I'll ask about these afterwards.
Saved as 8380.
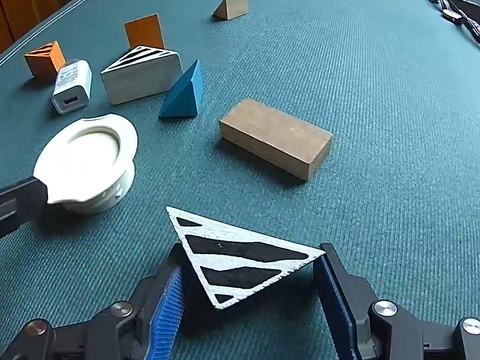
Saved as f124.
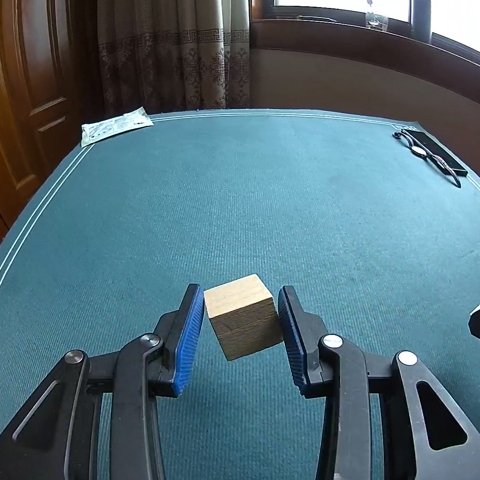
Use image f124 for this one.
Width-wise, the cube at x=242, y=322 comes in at 0.03m.
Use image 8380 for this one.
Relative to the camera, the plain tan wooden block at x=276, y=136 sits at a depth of 0.16m.
